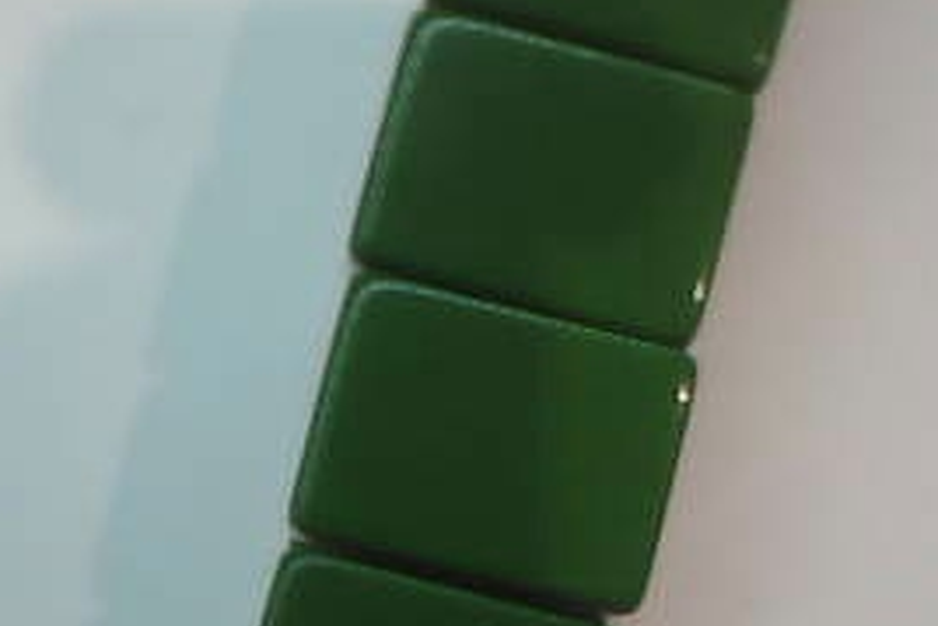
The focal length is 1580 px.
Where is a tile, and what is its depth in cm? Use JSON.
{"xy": [551, 176], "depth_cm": 19.3}
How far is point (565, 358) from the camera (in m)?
0.191
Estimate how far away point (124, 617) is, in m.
0.230
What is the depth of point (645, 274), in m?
0.192
